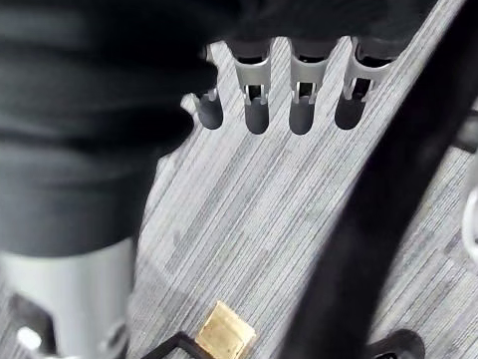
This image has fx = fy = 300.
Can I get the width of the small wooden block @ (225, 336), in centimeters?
around 11.1 cm
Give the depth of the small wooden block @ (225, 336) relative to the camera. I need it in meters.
around 0.665 m
